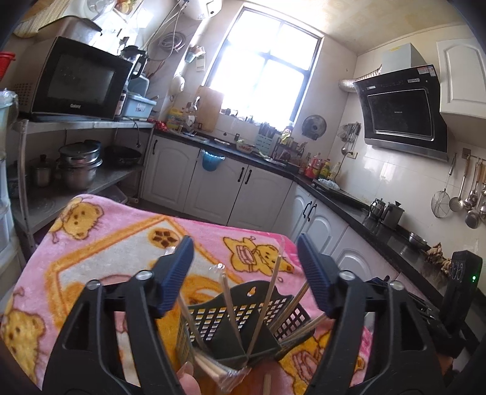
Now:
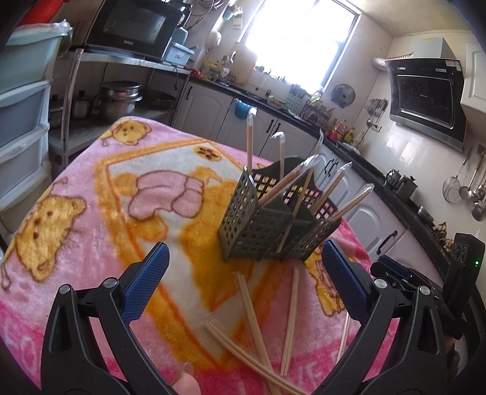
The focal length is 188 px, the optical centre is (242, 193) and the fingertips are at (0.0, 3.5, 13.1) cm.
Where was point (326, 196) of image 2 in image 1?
[294, 303]
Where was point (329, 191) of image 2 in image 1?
[298, 297]
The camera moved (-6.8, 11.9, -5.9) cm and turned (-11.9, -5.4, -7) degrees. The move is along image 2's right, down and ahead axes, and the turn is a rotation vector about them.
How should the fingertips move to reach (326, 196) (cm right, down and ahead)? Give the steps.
Same point in image 1: (294, 303)
Lens distortion: too large to triangulate
Depth by eye ≈ 32.3 cm
Right of the camera ≈ 15.4 cm
Down from the camera ≈ 0.5 cm
From the fingertips = (right, down, depth) − fingertips = (15.4, 0.5, 32.3) − (0.0, 3.5, 13.1) = (15.4, -3.0, 19.2) cm
Between the fingers? no
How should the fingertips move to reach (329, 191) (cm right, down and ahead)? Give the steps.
Same point in image 1: (298, 297)
Lens distortion: too large to triangulate
Depth by eye ≈ 32.5 cm
Right of the camera ≈ 16.2 cm
Down from the camera ≈ -0.5 cm
From the fingertips = (right, down, depth) − fingertips = (16.2, -0.5, 32.5) − (0.0, 3.5, 13.1) = (16.2, -4.0, 19.4) cm
Between the fingers? no
